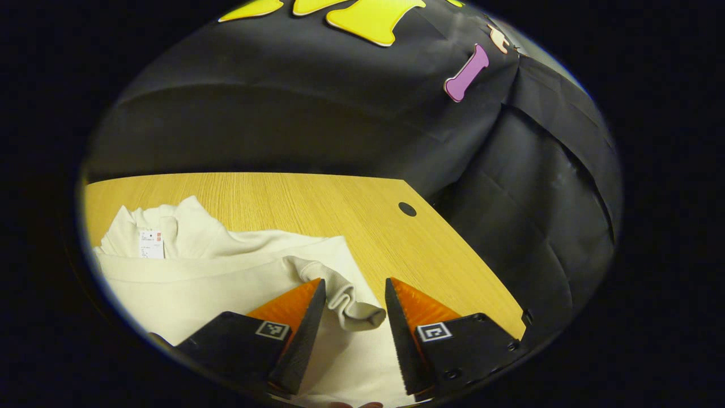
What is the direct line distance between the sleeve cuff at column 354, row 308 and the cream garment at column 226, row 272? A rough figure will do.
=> about 138 millimetres
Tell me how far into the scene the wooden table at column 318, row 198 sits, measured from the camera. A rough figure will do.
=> about 345 millimetres
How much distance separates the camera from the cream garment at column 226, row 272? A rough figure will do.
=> about 139 millimetres
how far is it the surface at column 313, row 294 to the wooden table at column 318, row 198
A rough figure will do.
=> about 262 millimetres
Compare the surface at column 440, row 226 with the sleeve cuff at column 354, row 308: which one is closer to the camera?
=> the sleeve cuff at column 354, row 308
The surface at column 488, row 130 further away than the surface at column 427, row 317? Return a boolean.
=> true
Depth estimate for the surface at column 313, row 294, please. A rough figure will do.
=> about 103 millimetres
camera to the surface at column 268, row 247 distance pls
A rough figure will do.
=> about 201 millimetres
